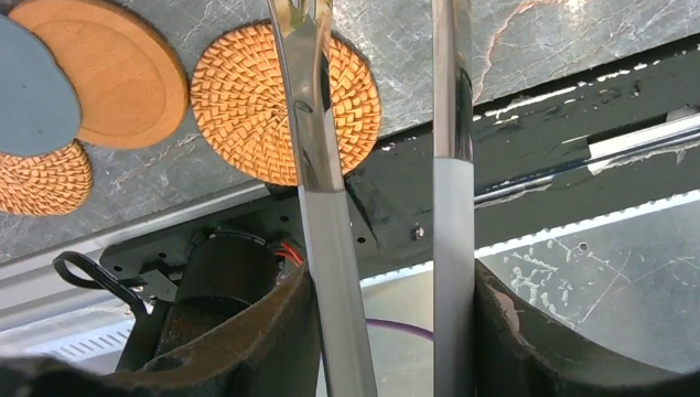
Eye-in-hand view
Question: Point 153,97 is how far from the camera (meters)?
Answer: 0.275

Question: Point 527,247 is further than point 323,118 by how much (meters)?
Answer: 0.231

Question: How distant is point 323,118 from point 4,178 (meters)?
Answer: 0.286

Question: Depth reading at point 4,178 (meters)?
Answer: 0.320

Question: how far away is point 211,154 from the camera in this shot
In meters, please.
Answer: 0.310

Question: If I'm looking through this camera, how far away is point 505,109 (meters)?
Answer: 0.278

